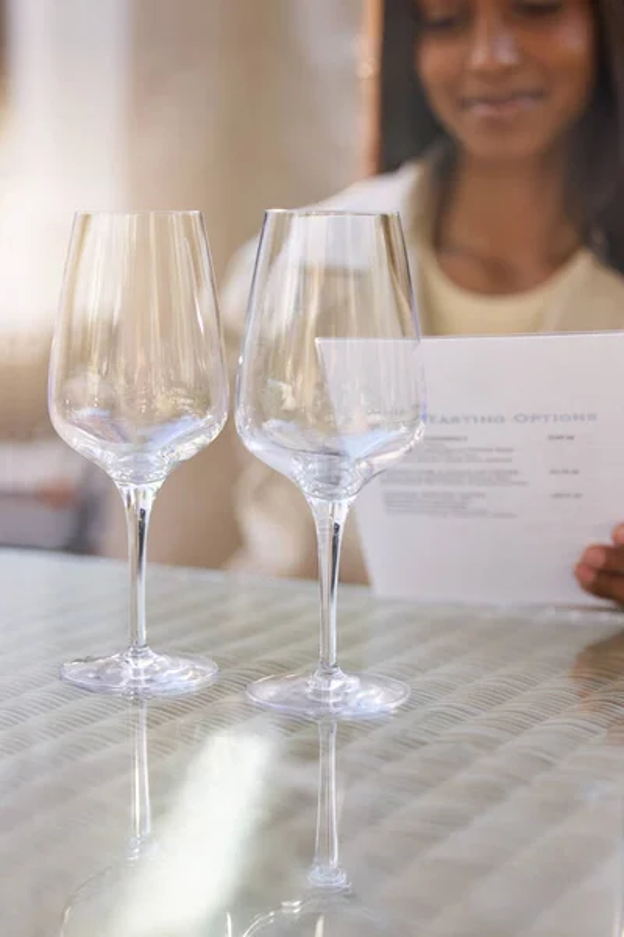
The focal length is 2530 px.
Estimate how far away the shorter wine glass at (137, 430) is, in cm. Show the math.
Edges: (134, 213), (134, 695)
Physical size ≈ 24.2 cm
Size in the image = 695 - 213 = 482 px
Depth = focal length · physical size / size in the image = 2530 · 24.2 / 482 = 127.0 cm
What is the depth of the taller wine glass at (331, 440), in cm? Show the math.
Edges: (328, 210), (328, 720)
Physical size ≈ 24.9 cm
Size in the image = 720 - 210 = 510 px
Depth = focal length · physical size / size in the image = 2530 · 24.9 / 510 = 123.5 cm
